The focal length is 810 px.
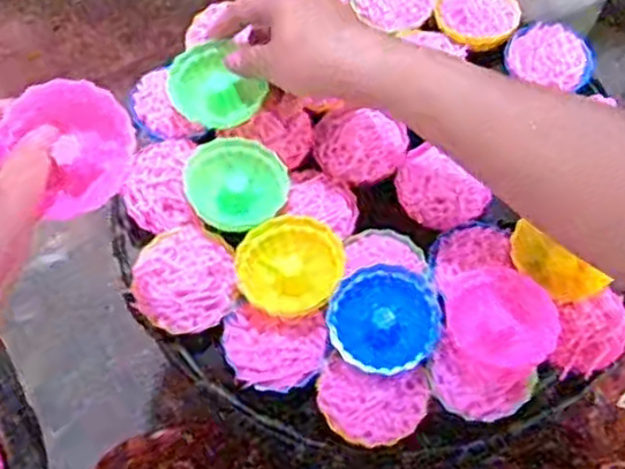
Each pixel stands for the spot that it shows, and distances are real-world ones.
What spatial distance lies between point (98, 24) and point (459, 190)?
0.780 meters

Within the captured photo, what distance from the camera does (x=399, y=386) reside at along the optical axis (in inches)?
17.57

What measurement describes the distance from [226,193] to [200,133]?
2.16 inches

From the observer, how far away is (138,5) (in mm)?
1153

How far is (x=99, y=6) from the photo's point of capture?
1150 mm

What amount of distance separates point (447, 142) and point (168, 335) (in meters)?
0.195

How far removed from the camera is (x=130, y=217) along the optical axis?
507mm

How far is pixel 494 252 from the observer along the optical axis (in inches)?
18.89

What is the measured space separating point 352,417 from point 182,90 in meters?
0.227

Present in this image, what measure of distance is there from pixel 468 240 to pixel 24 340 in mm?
558

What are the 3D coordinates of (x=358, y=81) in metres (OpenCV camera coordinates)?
(0.026, -0.086, 0.442)

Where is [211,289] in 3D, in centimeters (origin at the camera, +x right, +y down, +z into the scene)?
(-5.8, 3.1, 48.0)

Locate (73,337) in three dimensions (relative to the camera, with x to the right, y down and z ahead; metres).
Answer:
(-0.244, 0.103, 0.869)

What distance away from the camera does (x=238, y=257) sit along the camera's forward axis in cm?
47.4

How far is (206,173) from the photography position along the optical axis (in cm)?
49.7

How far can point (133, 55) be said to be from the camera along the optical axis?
1.101 metres

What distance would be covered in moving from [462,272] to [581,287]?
0.238ft

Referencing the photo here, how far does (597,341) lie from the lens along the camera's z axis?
1.508ft

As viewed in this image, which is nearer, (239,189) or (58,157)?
(58,157)
